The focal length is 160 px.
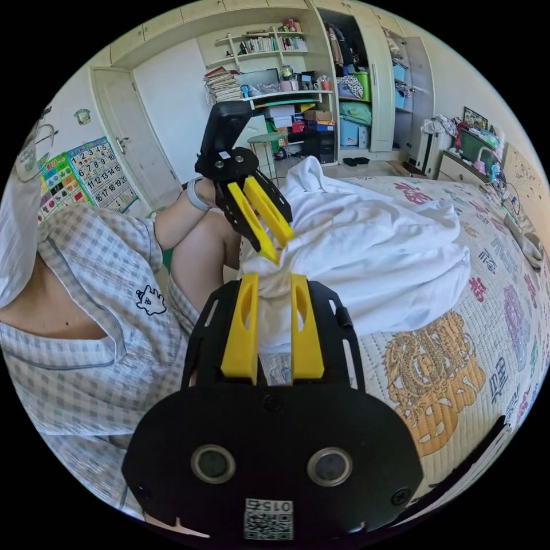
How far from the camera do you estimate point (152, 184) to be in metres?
1.591

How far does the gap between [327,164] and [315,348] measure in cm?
248.3

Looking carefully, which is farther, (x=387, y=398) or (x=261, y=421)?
(x=387, y=398)

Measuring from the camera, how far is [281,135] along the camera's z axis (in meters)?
1.169

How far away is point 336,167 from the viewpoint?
1809mm

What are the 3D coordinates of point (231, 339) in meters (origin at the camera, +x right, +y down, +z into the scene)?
(-0.021, 0.029, 0.071)

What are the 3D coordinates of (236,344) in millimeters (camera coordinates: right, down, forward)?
(-18, 30, 69)

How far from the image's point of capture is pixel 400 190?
1.122 feet

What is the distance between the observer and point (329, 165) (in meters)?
1.840

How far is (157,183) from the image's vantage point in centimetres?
170.3

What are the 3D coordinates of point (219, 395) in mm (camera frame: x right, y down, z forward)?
(-19, 41, 45)

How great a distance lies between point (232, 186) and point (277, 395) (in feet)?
0.609

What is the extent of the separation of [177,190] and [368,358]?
122.99 inches

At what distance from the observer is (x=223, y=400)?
1.73 inches

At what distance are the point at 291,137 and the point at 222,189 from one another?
105.42 inches

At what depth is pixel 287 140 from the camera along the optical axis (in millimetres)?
1822

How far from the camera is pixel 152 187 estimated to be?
1.584 meters

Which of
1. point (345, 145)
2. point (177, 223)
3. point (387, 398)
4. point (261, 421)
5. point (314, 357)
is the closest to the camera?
point (261, 421)

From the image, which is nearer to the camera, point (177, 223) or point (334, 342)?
point (334, 342)

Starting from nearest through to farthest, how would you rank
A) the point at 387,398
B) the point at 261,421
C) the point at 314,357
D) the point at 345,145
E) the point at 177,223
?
1. the point at 261,421
2. the point at 314,357
3. the point at 387,398
4. the point at 177,223
5. the point at 345,145

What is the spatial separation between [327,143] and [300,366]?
8.125 ft

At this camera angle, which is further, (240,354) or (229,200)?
(229,200)

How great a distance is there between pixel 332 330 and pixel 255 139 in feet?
5.961
